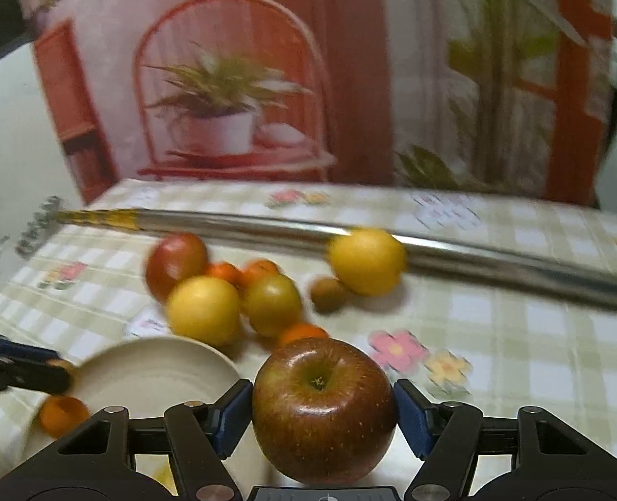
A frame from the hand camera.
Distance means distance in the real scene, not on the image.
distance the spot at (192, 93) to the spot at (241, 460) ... 66.6 centimetres
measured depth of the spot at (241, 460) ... 18.4 centimetres
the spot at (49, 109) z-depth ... 72.8 centimetres
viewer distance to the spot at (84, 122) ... 73.5 centimetres
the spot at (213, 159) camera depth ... 73.6 centimetres
